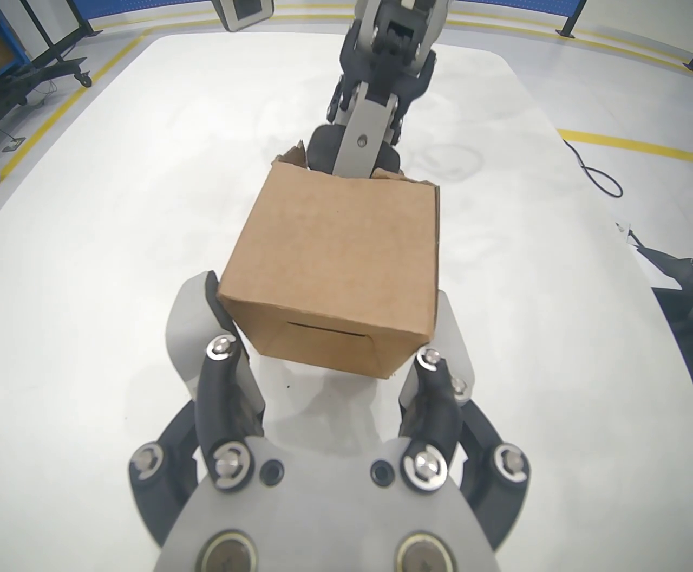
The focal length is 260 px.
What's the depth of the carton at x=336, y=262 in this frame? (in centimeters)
9.5 centimetres
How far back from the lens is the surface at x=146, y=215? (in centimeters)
21.6 centimetres
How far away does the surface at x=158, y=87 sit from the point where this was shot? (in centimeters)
32.1 centimetres
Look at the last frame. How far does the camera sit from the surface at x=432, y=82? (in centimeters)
34.0 centimetres
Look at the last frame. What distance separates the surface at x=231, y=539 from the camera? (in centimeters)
4.6 centimetres
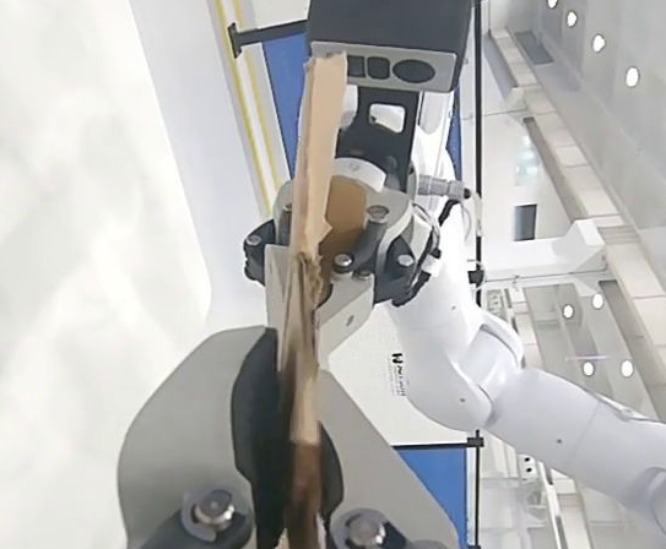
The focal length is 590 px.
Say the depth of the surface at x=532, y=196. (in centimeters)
670.5 centimetres
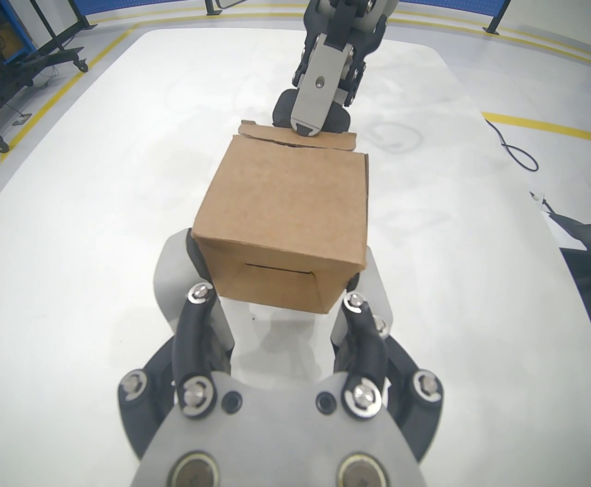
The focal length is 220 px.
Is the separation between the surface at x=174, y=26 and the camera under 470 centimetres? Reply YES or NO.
YES
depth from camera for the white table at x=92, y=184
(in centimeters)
22.1 centimetres
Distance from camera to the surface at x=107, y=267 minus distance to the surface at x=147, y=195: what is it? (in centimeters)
-3.7 centimetres
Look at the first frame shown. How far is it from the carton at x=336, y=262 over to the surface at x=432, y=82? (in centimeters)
39.1 centimetres
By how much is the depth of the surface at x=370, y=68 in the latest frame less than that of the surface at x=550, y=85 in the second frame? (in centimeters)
698.7 centimetres
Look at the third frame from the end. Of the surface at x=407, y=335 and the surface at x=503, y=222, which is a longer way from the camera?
the surface at x=503, y=222
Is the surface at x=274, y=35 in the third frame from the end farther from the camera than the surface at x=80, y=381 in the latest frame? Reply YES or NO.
YES
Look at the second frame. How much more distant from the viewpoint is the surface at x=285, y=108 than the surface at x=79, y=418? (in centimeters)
279.2 centimetres
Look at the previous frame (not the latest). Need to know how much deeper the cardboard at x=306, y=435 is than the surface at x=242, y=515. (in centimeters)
2.3 centimetres
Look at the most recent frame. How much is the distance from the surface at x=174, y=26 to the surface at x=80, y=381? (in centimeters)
311.6 centimetres
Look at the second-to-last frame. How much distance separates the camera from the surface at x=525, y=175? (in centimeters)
675.6 centimetres
